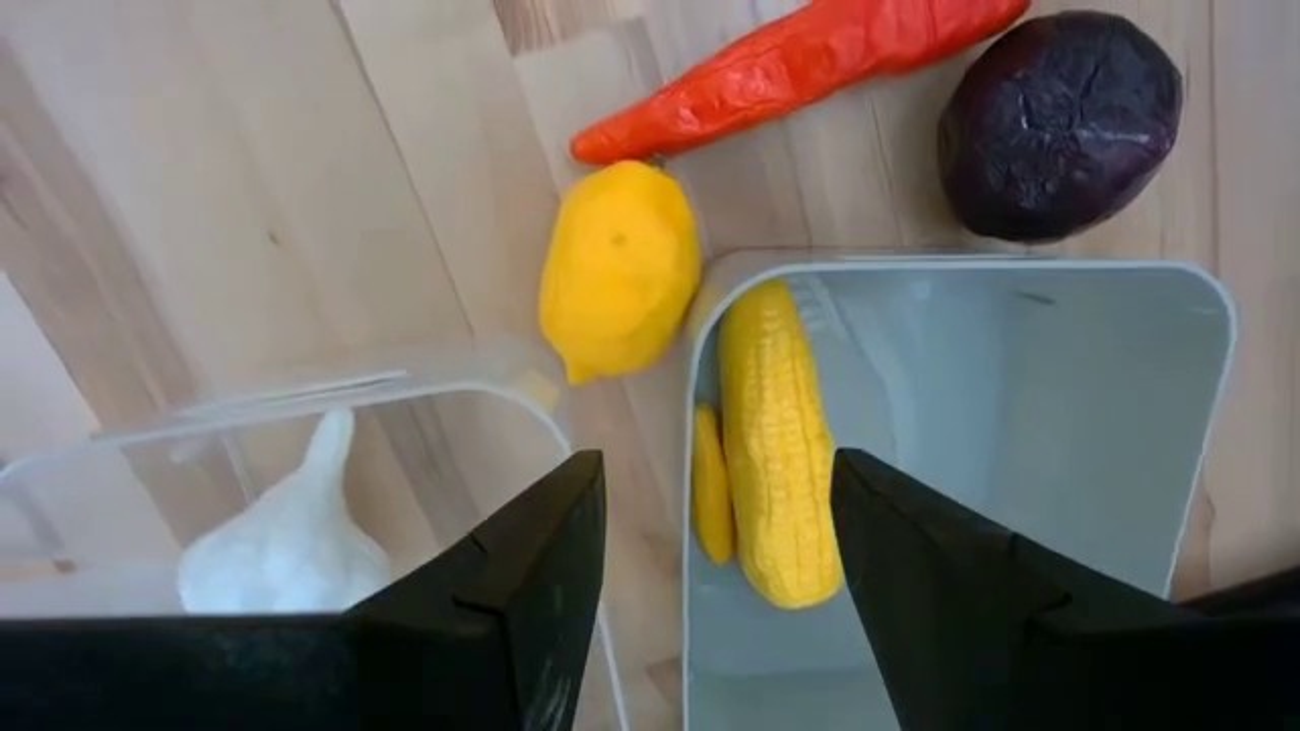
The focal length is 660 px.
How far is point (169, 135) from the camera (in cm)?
20.2
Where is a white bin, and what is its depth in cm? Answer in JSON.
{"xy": [1022, 372], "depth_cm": 23.5}
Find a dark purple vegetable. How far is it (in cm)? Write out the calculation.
Position in the image: (1059, 122)
Edges: (982, 55), (1128, 202)
Span in the image = √((1128 − 982)² + (202 − 55)²) = 207 px
Actual span ≈ 5.8 cm
Depth = focal length × actual span / span in the image = 660 × 5.8 / 207 = 18.5 cm
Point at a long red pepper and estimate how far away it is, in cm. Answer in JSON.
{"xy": [841, 41], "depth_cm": 18.4}
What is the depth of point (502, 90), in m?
0.206
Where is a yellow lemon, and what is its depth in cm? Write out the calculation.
Position in the image: (620, 275)
Edges: (594, 377), (649, 166)
Span in the image = √((649 − 594)² + (377 − 166)²) = 218 px
Actual span ≈ 6.4 cm
Depth = focal length × actual span / span in the image = 660 × 6.4 / 218 = 19.4 cm
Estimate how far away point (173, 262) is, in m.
0.213
